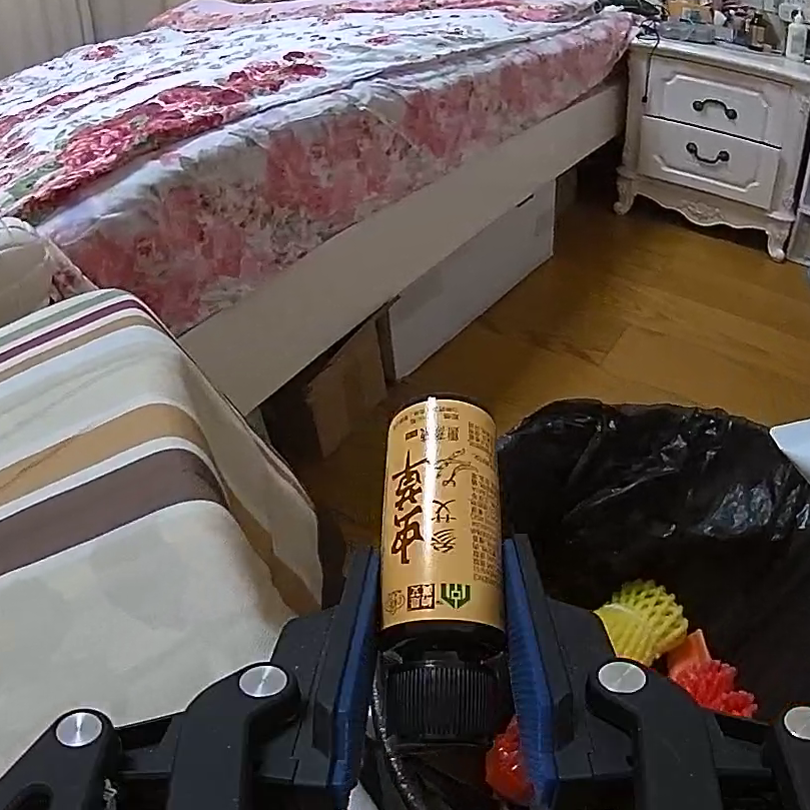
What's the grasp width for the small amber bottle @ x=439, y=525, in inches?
about 0.8 in
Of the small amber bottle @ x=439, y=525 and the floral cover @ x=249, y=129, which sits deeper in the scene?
the floral cover
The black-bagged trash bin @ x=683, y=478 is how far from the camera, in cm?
about 31.1 cm
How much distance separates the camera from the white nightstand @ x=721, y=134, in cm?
about 141.3 cm
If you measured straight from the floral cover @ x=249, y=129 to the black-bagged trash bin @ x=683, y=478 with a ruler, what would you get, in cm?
about 60.9 cm
